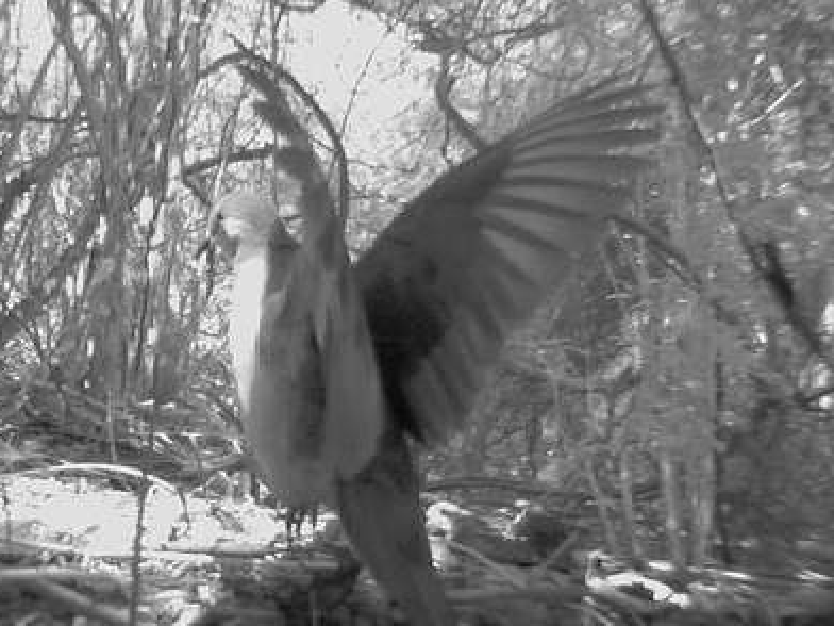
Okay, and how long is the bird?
About 290 mm
